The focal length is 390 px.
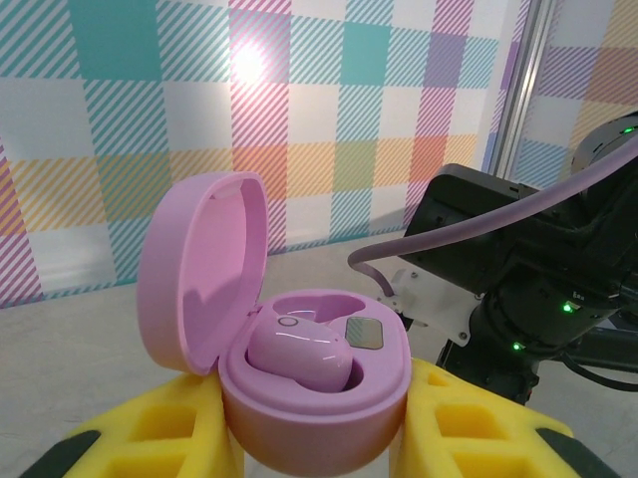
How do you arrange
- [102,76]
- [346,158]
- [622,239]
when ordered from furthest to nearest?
[346,158] > [102,76] > [622,239]

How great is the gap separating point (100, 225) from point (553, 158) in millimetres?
823

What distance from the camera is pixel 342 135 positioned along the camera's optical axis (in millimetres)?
646

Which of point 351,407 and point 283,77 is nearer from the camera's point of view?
point 351,407

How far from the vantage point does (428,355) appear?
0.429 meters

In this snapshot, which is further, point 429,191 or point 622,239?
point 429,191

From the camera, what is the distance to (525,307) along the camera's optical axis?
0.778ft

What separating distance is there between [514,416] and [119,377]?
1.295ft

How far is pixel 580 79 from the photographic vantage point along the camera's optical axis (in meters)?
0.717

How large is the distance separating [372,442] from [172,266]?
0.045m

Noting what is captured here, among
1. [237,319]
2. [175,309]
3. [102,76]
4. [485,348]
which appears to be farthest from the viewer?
[102,76]

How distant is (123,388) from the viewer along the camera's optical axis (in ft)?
1.187

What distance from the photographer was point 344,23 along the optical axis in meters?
0.574

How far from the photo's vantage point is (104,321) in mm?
451

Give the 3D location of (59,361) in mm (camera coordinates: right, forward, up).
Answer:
(-254, 388, -122)

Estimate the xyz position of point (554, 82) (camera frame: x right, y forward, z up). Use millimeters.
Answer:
(471, 755, 309)

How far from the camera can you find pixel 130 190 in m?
0.513

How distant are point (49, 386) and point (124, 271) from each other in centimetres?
21.0

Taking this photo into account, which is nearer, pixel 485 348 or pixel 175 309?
pixel 175 309

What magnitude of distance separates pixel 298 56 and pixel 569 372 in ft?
1.717

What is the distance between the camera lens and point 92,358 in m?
0.396

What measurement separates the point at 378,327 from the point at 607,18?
85.6 centimetres

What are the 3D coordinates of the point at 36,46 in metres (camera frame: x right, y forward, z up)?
(-0.296, 0.414, 0.208)
